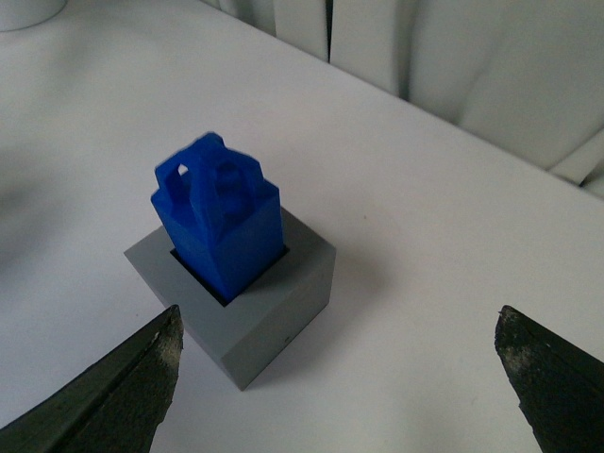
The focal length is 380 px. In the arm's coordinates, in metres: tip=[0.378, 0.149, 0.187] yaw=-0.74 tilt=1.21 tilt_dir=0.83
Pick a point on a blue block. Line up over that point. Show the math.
Blue block: pixel (214, 202)
Going straight down, the gripper lands at: (310, 444)
Error right in the image ≈ -0.046 m
Error up in the image ≈ 0.065 m
Image right, in the arm's axes = (cos(yaw), sin(yaw)) = (cos(-0.74), sin(-0.74)) = (0.738, -0.674)
Image up, in the arm's axes = (-sin(yaw), cos(yaw)) = (0.674, 0.738)
Move = error right · image right + error up · image up = -0.046 · (0.738, -0.674) + 0.065 · (0.674, 0.738) = (0.010, 0.079) m
Target = tip + move = (0.378, 0.149) + (0.010, 0.079) = (0.388, 0.228) m
Distance to move = √(0.010² + 0.079²) = 0.080 m
Lined up to begin with (within 0.02 m)? 0.080 ≥ 0.02, so no
